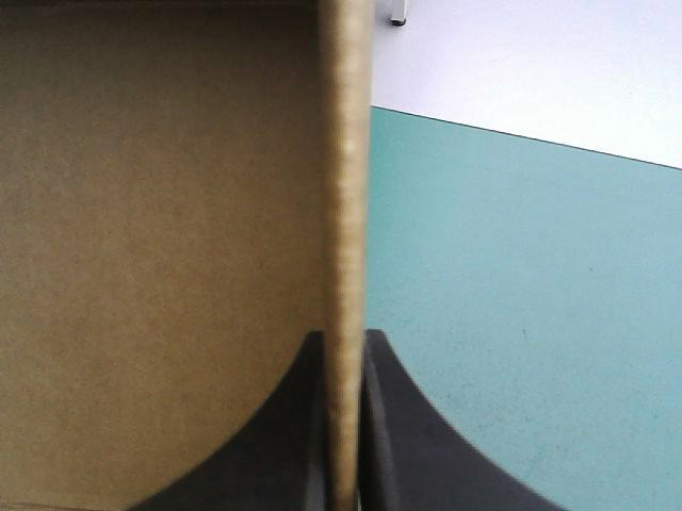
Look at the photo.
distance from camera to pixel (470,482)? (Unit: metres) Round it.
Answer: 0.07 metres.
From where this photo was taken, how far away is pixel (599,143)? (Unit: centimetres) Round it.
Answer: 55 centimetres.
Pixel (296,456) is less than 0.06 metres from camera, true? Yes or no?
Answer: No.
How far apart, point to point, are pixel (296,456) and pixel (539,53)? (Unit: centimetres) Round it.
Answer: 65 centimetres.
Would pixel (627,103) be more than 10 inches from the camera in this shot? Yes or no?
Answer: Yes.
